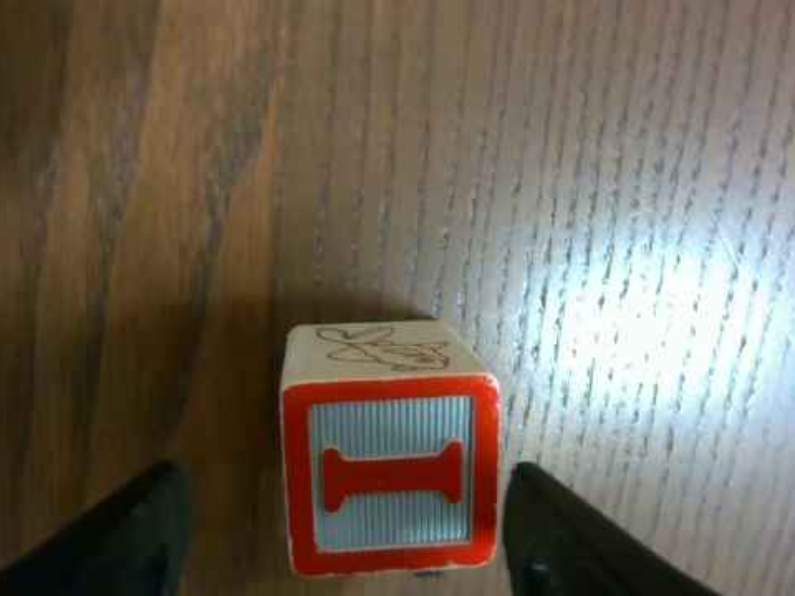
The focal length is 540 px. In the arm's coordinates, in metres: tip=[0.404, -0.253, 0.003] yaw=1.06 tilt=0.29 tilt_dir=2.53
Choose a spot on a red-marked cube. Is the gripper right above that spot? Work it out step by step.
Red-marked cube: pixel (391, 391)
Going straight down, the gripper lands at: (336, 489)
Error right in the picture: about 0.007 m
Error up in the picture: about 0.024 m
Picture right, in the arm's axes = (cos(yaw), sin(yaw)) = (cos(1.06), sin(1.06)) = (0.489, 0.872)
Picture up, in the arm's axes = (-sin(yaw), cos(yaw)) = (-0.872, 0.489)
Move = error right * picture right + error up * picture up = 0.007 * (0.489, 0.872) + 0.024 * (-0.872, 0.489) = (-0.018, 0.018) m
New position = tip + move = (0.404, -0.253) + (-0.018, 0.018) = (0.386, -0.235) m
Distance to move = sqrt((-0.018)^2 + 0.018^2) = 0.025 m
Lined up (within 0.02 m)? 0.025 >= 0.02, so no
